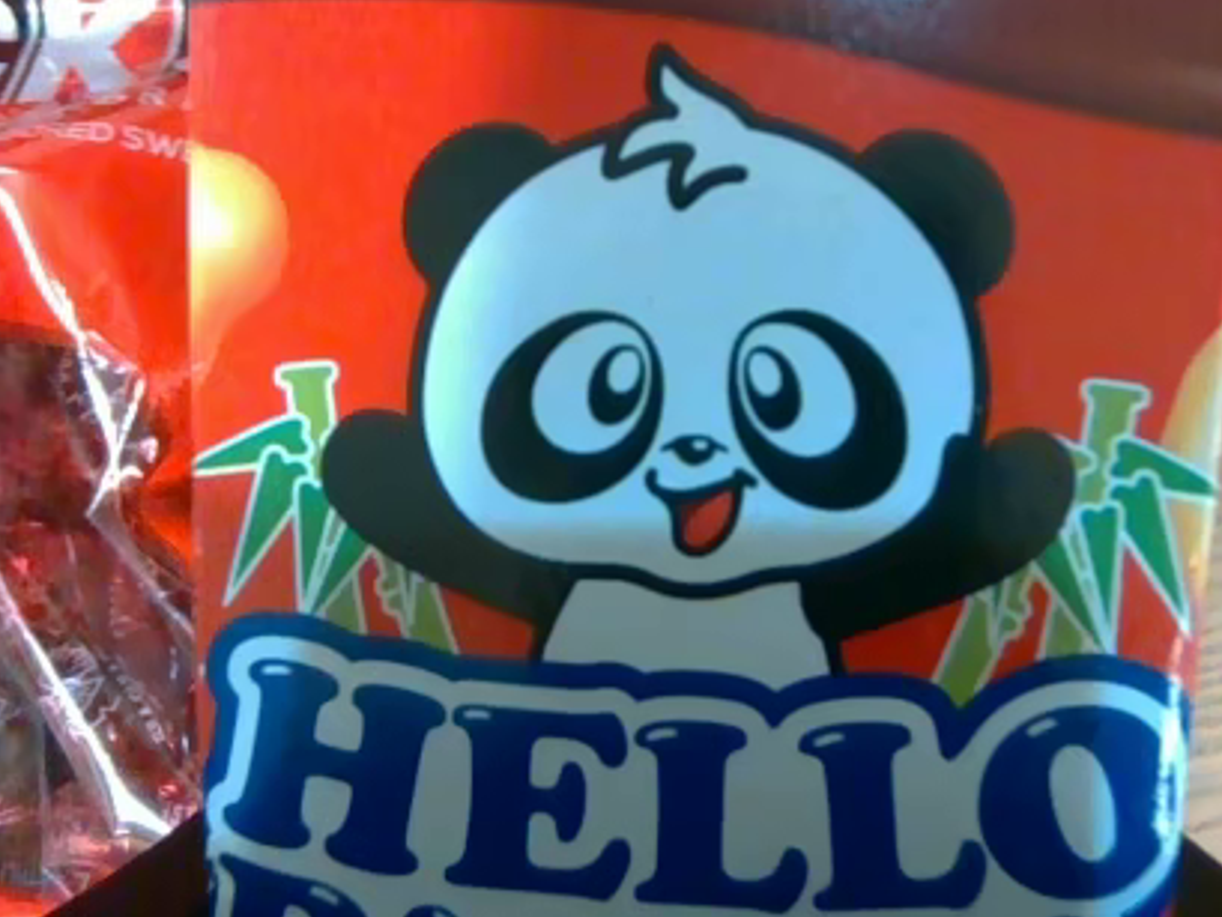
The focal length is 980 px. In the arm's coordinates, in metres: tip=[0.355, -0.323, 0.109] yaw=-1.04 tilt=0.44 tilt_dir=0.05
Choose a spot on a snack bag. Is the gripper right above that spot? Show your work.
Snack bag: at (712, 174)
Going straight down, the gripper lands at: (550, 526)
Error right in the image: about -0.005 m, ignoring height (the point only appears right of the landing spot because of the viewpoint)
Error up in the image: about 0.049 m
Image right, in the arm's axes = (cos(yaw), sin(yaw)) = (cos(-1.04), sin(-1.04)) = (0.506, -0.862)
Image up, in the arm's axes = (-sin(yaw), cos(yaw)) = (0.862, 0.506)
Move = error right * image right + error up * image up = -0.005 * (0.506, -0.862) + 0.049 * (0.862, 0.506) = (0.040, 0.029) m
New position = tip + move = (0.355, -0.323) + (0.040, 0.029) = (0.395, -0.294) m
Distance to move = sqrt(0.040^2 + 0.029^2) = 0.049 m
Lined up (within 0.02 m)? 0.049 >= 0.02, so no
